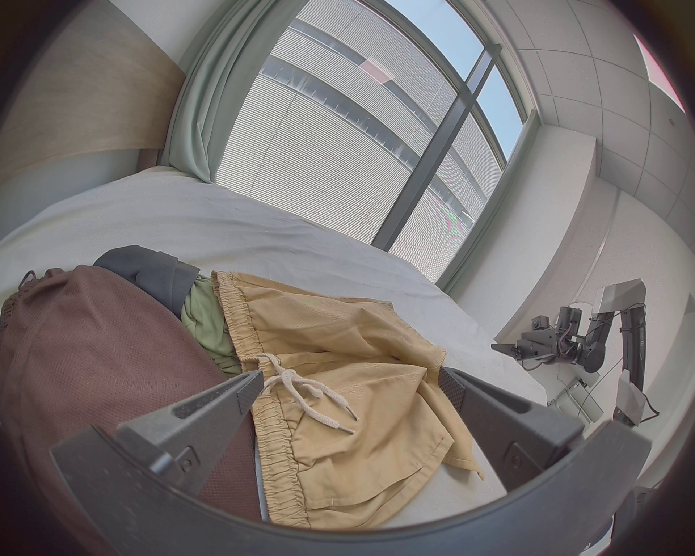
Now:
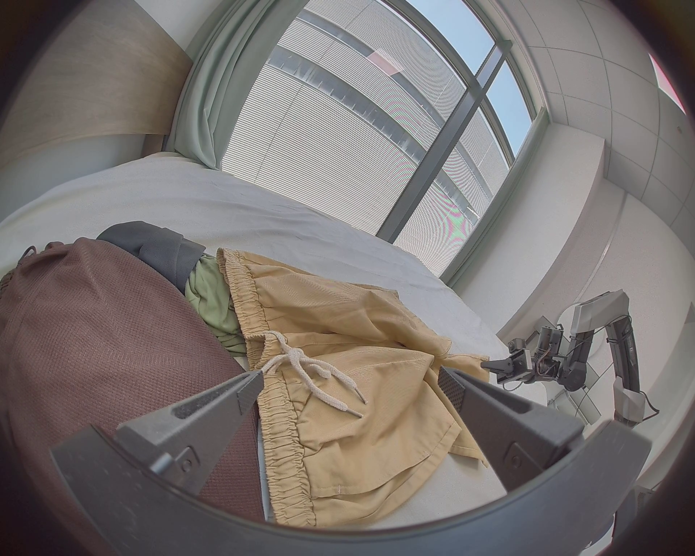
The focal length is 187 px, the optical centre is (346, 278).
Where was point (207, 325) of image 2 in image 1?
[204, 349]
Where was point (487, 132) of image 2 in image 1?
[478, 136]
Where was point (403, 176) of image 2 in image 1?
[398, 182]
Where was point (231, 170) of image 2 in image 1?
[224, 182]
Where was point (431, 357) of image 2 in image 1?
[424, 370]
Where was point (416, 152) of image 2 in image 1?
[410, 158]
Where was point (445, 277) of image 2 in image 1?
[442, 281]
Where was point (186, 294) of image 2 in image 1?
[182, 319]
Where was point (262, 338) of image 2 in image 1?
[256, 360]
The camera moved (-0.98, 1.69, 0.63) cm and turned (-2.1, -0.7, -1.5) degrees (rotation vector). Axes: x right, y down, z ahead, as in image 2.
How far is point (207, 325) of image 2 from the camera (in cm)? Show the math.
Match in image 1: (204, 349)
Lens distortion: too large to triangulate
Depth ≈ 16.3 cm
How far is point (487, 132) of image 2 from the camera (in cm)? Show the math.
Match in image 1: (478, 136)
Lens distortion: too large to triangulate
Depth ≈ 119.4 cm
